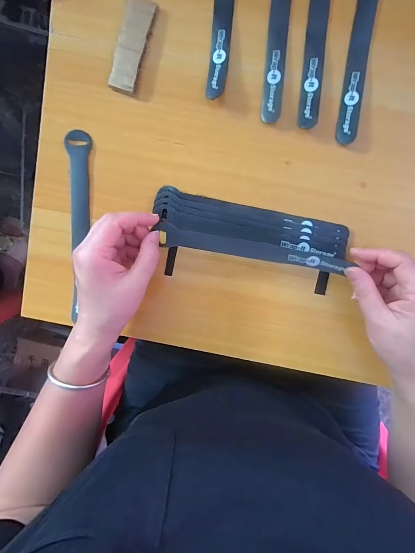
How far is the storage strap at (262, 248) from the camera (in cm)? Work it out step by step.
Edges: (152, 229), (345, 271)
True size ≈ 18.9 cm
Apparent size = √((345 − 152)² + (271 − 229)²) = 198 px
Focal length ≈ 290 px
Distance from the camera = focal length × true size ÷ apparent size = 290 × 18.9 ÷ 198 = 27.7 cm
